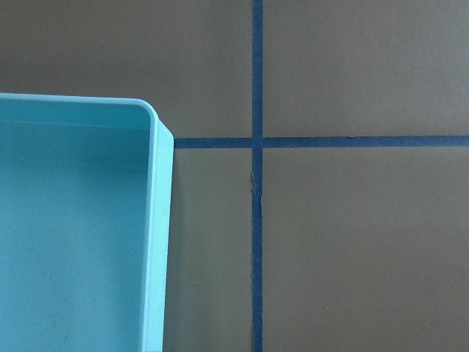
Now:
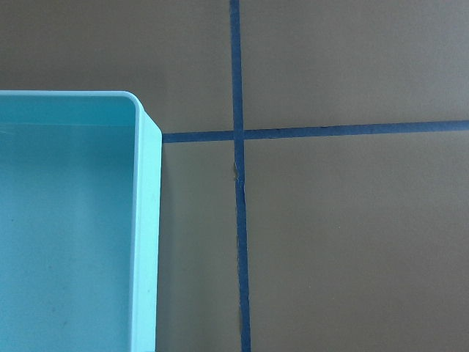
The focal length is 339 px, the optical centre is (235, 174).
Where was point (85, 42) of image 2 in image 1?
[90, 33]
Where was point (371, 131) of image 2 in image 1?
[401, 144]
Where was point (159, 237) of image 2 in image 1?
[168, 250]
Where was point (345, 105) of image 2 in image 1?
[374, 114]
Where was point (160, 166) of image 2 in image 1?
[171, 173]
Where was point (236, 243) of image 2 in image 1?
[250, 259]
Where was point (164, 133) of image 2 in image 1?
[176, 138]
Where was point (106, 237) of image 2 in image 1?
[111, 248]
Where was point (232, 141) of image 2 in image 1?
[250, 149]
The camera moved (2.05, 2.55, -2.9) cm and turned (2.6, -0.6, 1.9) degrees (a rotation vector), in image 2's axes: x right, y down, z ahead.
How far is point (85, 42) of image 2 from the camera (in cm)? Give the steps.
Match in image 1: (90, 33)
Lens distortion: small
Corrected for the turn = (90, 33) rotated by (-2.6, 0.6, -1.9) degrees = (92, 56)
Shift in y = 56 − 42 = 14 px
Pixels from centre = 56 − 174 = -118 px
Depth = (focal length × move down − pixels from centre × move ahead) ÷ shift = (339 × 2.55 − (-118) × (-2.9)) ÷ 14 = (864.45 − 342.2) ÷ 14 = 522.25 ÷ 14 = 37.3 cm
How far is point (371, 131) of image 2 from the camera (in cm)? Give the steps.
Match in image 1: (401, 144)
Lens distortion: small
Corrected for the turn = (401, 144) rotated by (-2.6, 0.6, -1.9) degrees = (404, 154)
Shift in x = 404 − 371 = 33 px
Pixels from centre = 404 − 235 = 169 px
Depth = (focal length × move right − pixels from centre × move ahead) ÷ shift = (339 × 2.05 − 169 × (-2.9)) ÷ 33 = (694.95 − (-490.1)) ÷ 33 = 1185.05 ÷ 33 = 35.9 cm
